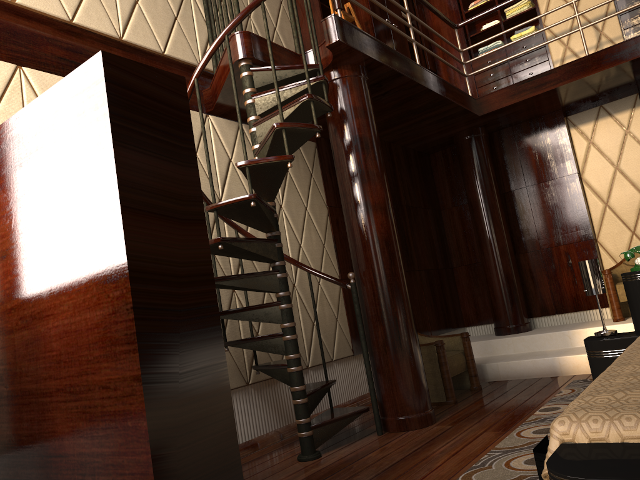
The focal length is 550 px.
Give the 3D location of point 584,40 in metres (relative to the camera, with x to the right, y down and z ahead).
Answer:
(2.10, -1.58, 4.41)

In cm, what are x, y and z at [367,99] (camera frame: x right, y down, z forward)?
(29, -88, 345)

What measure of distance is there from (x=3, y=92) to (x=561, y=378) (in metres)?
3.85

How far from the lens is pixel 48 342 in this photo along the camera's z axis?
1.73 m

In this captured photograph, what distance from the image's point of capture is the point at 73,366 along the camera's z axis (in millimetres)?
1647

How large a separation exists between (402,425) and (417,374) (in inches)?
11.6

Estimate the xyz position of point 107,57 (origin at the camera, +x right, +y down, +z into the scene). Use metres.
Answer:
(-0.61, -0.52, 1.59)

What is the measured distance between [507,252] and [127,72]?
13.6 ft

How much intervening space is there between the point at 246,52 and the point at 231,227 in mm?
1026

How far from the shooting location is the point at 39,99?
179 centimetres

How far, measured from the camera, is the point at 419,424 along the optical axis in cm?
312

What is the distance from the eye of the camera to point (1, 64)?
2.61 m

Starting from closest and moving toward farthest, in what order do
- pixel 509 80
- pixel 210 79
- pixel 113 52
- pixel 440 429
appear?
pixel 440 429, pixel 113 52, pixel 210 79, pixel 509 80

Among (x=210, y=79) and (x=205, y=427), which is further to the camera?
(x=210, y=79)

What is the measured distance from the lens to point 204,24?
383 centimetres

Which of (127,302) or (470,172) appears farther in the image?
(470,172)

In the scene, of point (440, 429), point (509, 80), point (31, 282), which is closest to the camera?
point (31, 282)

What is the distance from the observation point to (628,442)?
1179 mm

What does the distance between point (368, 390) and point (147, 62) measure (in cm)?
292

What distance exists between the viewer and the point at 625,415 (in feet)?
3.98

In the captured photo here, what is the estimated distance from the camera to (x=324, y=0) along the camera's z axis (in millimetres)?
5193

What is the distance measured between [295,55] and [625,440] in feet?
9.60

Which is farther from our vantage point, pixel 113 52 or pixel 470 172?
pixel 470 172
